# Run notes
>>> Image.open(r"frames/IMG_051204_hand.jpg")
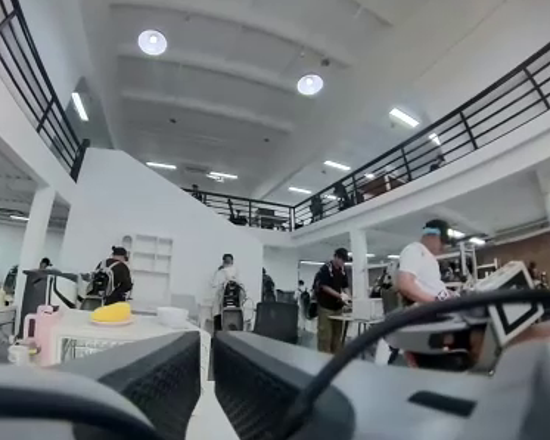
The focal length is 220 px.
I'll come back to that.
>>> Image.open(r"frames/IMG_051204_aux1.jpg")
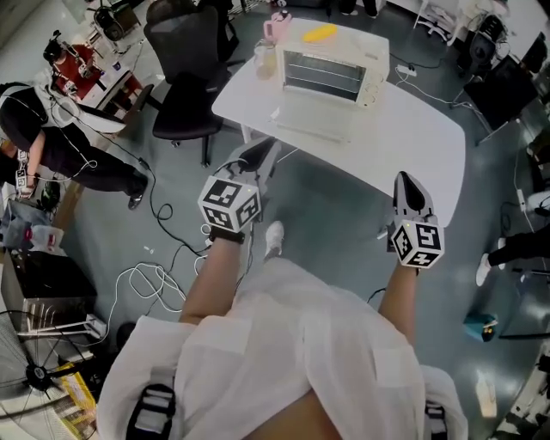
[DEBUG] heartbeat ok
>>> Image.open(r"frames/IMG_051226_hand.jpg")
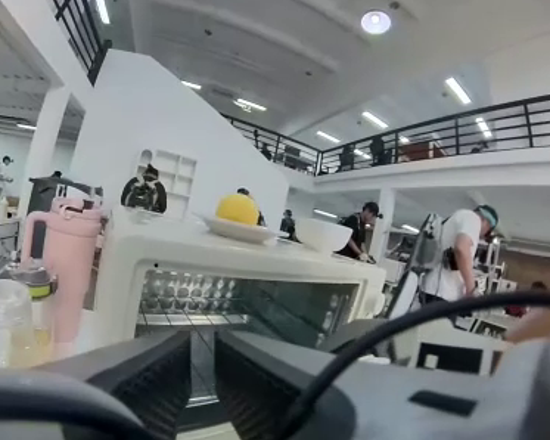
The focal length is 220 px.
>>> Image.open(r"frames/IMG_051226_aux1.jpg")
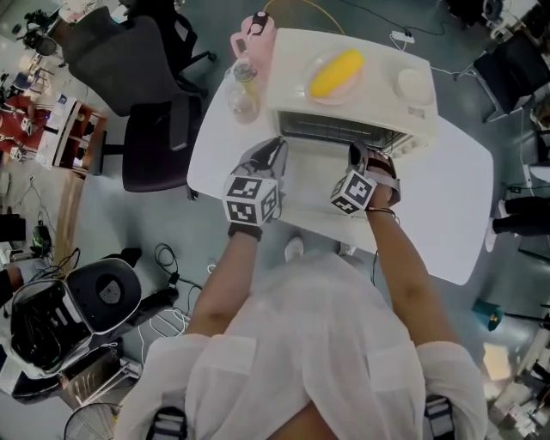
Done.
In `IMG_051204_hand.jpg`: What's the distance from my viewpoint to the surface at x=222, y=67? roughly 4.22 m
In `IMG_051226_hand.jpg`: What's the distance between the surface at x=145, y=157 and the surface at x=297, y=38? roughly 4.29 m
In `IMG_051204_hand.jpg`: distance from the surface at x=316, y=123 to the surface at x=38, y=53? roughly 5.82 m
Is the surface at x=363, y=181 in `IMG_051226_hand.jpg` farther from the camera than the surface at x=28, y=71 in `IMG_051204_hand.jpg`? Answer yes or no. yes
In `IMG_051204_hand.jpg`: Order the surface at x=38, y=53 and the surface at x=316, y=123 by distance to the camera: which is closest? the surface at x=38, y=53
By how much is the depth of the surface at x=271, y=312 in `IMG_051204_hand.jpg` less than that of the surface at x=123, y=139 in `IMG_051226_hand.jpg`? 0.42 m
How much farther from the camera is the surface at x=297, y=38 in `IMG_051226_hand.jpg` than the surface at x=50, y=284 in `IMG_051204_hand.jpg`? 2.64 m
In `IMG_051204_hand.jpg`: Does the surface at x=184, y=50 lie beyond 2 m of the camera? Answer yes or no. yes
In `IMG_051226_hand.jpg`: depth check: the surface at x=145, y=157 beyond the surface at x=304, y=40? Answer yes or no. no
